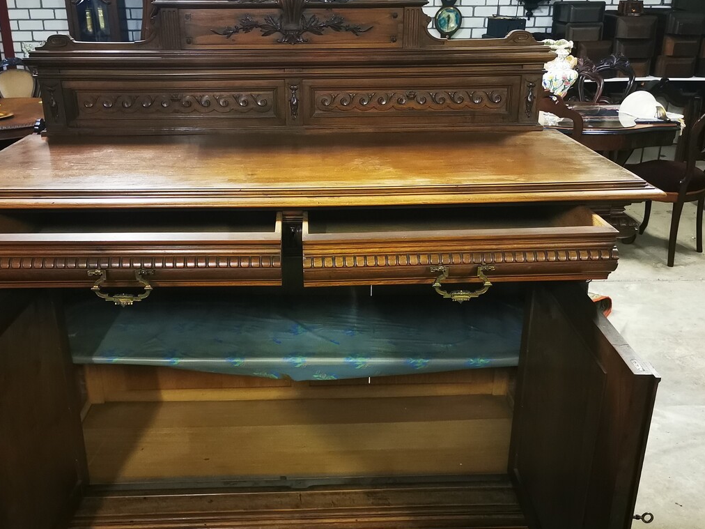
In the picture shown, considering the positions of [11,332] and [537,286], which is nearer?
[11,332]

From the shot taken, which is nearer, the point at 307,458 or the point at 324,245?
the point at 324,245

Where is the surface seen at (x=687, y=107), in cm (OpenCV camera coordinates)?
(197, -92, 401)

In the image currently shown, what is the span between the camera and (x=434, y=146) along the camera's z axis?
155 cm

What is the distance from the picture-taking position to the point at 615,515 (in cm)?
107

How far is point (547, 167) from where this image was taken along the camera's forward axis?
4.50ft

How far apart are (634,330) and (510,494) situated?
150cm

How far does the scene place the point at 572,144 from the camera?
1584 millimetres

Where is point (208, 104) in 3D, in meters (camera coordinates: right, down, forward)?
(-0.36, -0.40, 1.63)

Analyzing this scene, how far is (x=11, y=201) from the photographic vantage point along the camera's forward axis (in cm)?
117

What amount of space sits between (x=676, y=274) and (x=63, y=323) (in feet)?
10.1

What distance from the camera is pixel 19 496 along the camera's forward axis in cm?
125

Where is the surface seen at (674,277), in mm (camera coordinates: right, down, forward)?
(1650, 69, 3472)

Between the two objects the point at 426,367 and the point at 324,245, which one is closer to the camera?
the point at 324,245

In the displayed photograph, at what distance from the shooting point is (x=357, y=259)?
1.16 meters

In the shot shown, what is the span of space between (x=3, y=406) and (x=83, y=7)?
16.9 ft

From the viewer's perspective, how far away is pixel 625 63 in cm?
482

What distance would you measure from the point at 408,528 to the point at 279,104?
1.08 meters

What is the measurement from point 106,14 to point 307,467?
500 centimetres

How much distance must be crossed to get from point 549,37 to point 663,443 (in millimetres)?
4565

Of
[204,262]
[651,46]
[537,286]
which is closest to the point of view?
[204,262]

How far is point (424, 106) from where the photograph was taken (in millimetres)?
1673

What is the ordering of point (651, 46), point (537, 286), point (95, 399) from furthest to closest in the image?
point (651, 46)
point (95, 399)
point (537, 286)
